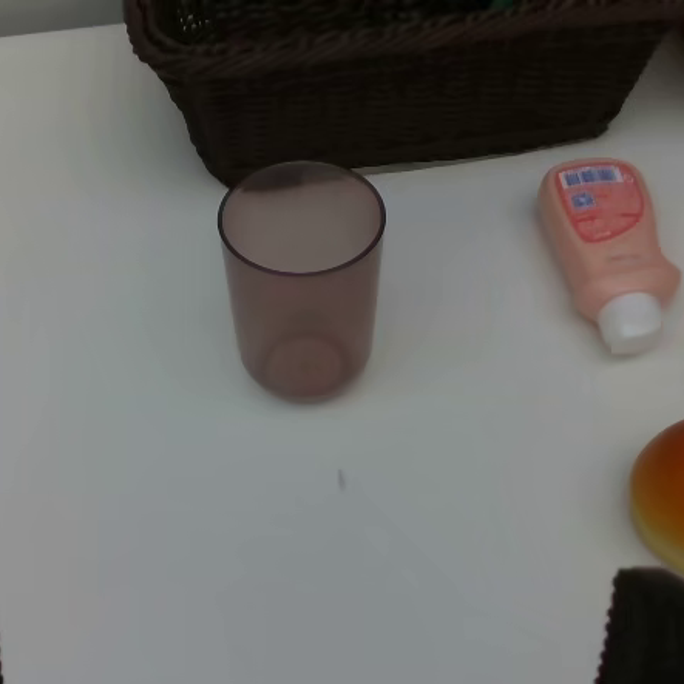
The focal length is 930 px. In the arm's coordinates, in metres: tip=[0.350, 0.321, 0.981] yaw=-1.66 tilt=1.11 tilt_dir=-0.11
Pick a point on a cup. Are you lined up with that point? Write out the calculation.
Cup: at (303, 278)
Spot straight below the gripper: below the image
Offset right in the image ≈ 0.014 m
Offset up in the image ≈ 0.203 m
Image right, in the arm's axes = (cos(yaw), sin(yaw)) = (cos(-1.66), sin(-1.66)) = (-0.089, -0.996)
Image up, in the arm's axes = (-sin(yaw), cos(yaw)) = (0.996, -0.089)
Move = offset right * image right + offset up * image up = 0.014 * (-0.089, -0.996) + 0.203 * (0.996, -0.089) = (0.201, -0.032) m
New position = tip + move = (0.350, 0.321) + (0.201, -0.032) = (0.551, 0.289) m
Distance to move = sqrt(0.201^2 + (-0.032)^2) = 0.204 m
Lined up (within 0.02 m)? 0.204 >= 0.02, so no
